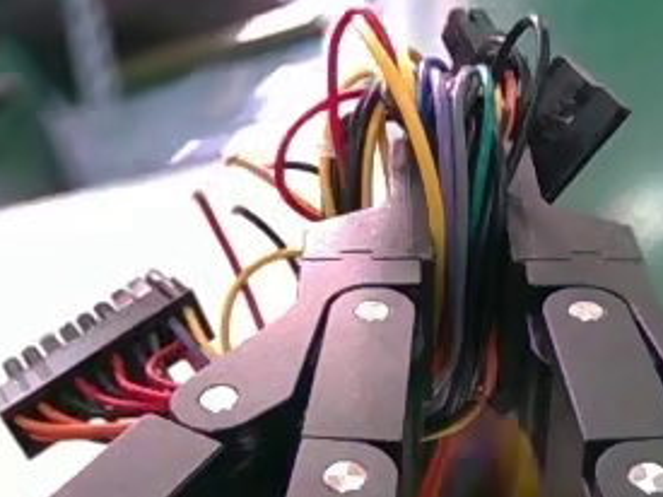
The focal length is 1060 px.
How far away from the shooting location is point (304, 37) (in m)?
1.82

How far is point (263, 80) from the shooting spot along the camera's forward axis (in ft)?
5.96

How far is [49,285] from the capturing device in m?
1.00

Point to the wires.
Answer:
(444, 112)

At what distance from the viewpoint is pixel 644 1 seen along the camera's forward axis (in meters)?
2.95

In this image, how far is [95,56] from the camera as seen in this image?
1.50 metres

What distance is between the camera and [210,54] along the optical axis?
1.73m
